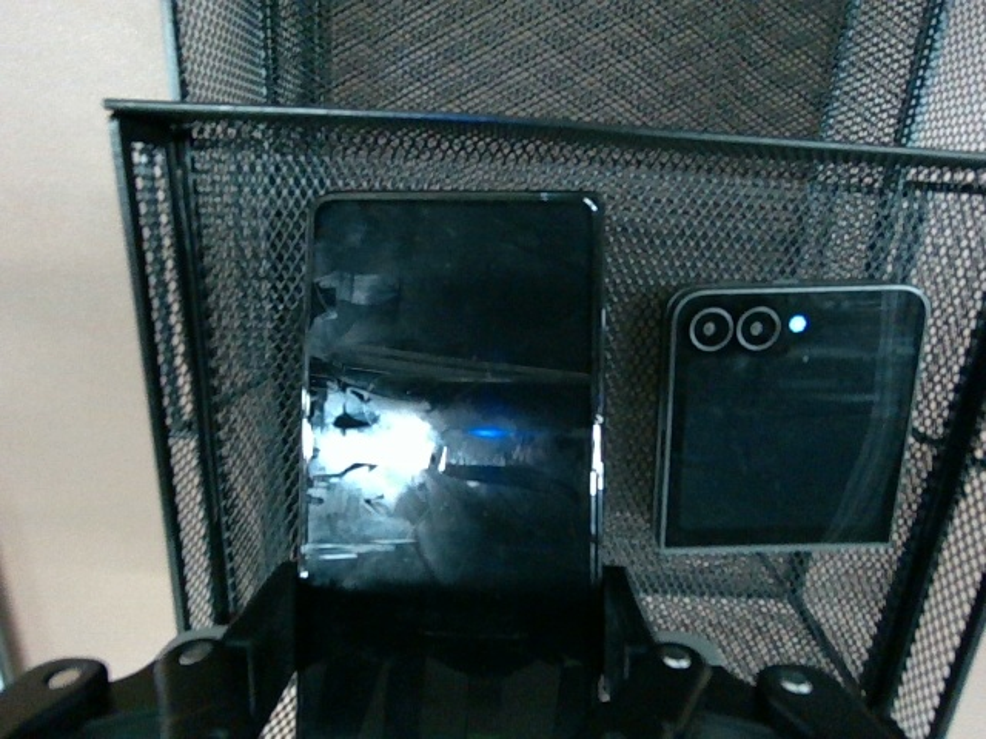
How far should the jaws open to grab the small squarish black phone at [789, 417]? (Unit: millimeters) Approximately 73 millimeters
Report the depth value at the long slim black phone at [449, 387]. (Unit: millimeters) Approximately 147 millimeters
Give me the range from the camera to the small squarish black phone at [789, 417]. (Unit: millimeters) Approximately 173 millimeters
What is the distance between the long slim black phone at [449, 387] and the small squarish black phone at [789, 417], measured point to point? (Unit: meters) Approximately 0.10 meters
